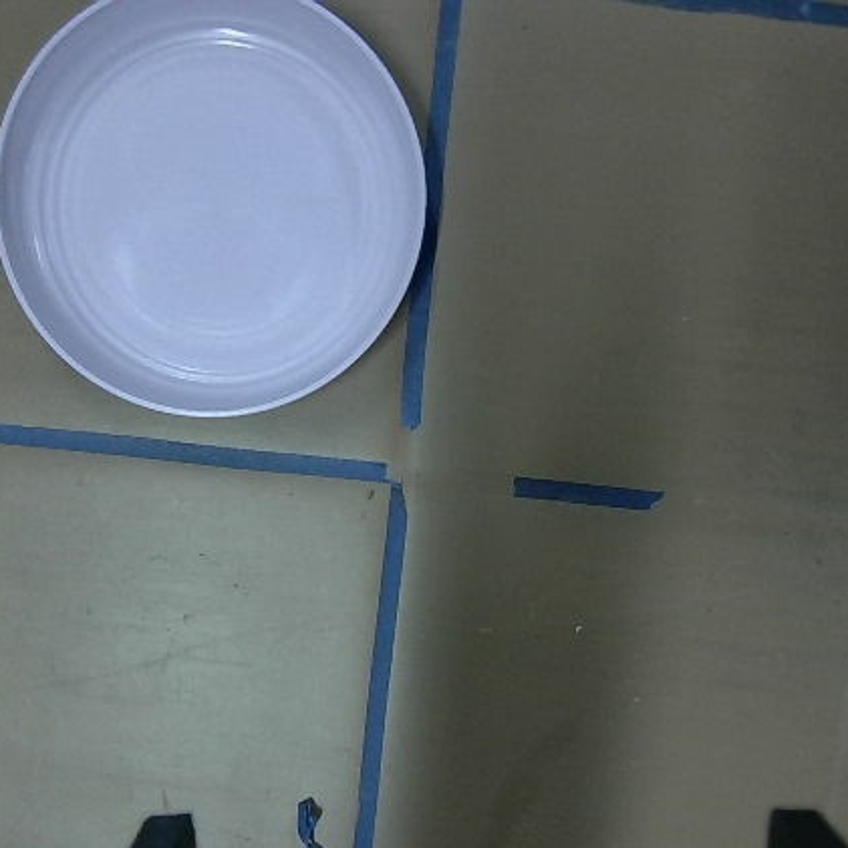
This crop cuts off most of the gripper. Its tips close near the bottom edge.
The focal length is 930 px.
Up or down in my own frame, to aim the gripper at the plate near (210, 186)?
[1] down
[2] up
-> 2
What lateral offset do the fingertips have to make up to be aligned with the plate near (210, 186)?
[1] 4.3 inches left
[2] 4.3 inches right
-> 1
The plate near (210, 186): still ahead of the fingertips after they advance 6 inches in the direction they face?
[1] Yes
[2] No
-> 1
